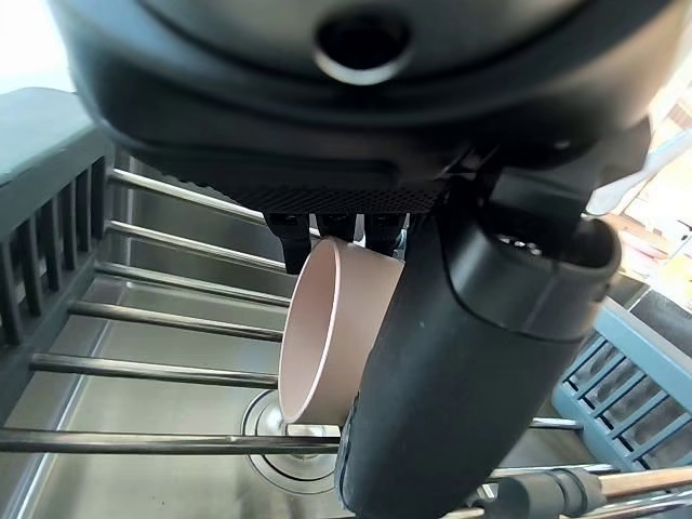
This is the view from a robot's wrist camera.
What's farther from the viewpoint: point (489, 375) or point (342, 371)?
Point (342, 371)
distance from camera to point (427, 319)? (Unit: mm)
About 62 millimeters
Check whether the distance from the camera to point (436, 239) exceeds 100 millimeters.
Nope
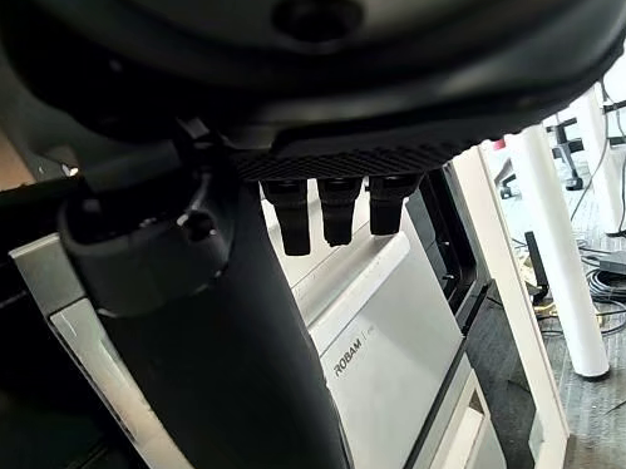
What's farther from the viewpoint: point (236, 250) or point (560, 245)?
Point (560, 245)
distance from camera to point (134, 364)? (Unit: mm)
About 64 millimeters
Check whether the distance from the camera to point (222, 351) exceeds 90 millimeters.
Nope
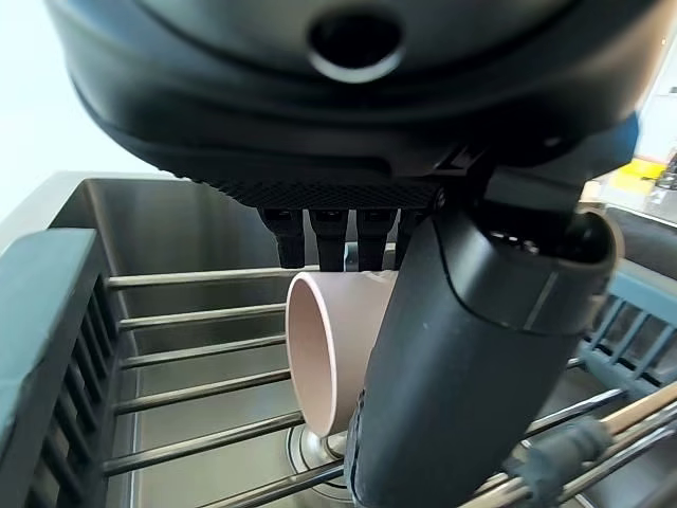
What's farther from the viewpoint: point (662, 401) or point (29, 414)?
Point (662, 401)
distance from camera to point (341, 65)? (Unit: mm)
About 44 millimeters
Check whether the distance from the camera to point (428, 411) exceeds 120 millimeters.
Nope
